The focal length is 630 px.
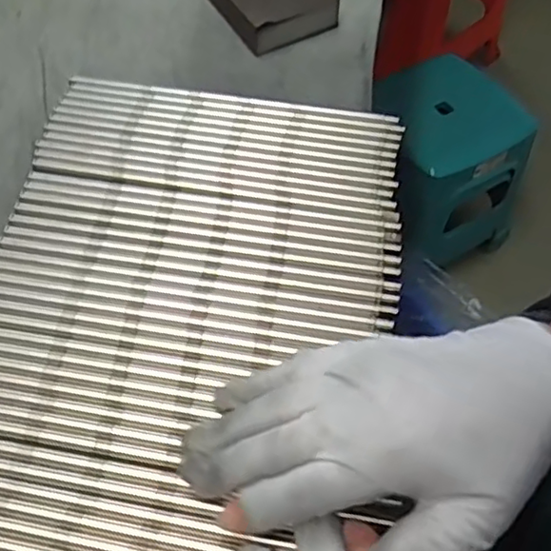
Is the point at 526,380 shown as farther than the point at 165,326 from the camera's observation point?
No

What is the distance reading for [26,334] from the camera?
1.055 ft

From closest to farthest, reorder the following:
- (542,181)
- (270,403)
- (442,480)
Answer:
(442,480) < (270,403) < (542,181)

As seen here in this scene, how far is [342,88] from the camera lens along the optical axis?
0.435m

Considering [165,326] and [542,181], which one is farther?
[542,181]

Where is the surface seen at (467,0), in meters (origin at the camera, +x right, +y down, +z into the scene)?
(0.499, -0.719, 1.675)

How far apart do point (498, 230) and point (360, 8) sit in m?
0.853

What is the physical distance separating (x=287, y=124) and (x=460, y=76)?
816 mm

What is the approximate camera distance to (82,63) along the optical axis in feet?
1.464

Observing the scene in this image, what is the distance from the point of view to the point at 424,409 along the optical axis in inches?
9.52

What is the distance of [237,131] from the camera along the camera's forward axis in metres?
0.405

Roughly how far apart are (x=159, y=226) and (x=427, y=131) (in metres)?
0.776

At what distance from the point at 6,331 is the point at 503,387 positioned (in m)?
0.241

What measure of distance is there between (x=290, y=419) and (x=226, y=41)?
311 mm

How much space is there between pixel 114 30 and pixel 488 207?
3.084ft

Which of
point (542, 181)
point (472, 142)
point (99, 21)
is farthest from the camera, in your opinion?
point (542, 181)

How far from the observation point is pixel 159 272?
1.126 ft

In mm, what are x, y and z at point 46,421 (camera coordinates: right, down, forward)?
(-110, 70, 296)

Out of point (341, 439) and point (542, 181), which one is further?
point (542, 181)

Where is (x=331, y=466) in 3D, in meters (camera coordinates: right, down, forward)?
(0.021, 0.073, 0.244)

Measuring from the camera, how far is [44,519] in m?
0.273

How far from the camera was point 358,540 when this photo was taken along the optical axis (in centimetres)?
26.0

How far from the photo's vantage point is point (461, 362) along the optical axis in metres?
0.262
